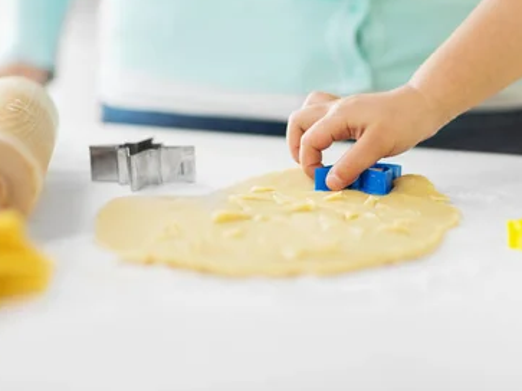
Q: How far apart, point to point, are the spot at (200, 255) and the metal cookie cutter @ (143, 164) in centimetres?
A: 19.1 cm.
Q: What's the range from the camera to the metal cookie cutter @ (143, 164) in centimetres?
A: 111.0 cm.
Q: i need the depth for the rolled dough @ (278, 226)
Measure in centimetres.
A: 99.1 cm.
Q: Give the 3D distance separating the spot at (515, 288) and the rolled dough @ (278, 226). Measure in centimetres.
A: 17.3 cm.
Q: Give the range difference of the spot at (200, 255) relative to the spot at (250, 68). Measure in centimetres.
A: -51.5 cm.
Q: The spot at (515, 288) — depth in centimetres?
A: 90.2 cm.
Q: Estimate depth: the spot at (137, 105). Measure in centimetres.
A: 148.3 cm.
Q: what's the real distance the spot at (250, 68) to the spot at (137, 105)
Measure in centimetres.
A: 12.1 cm.
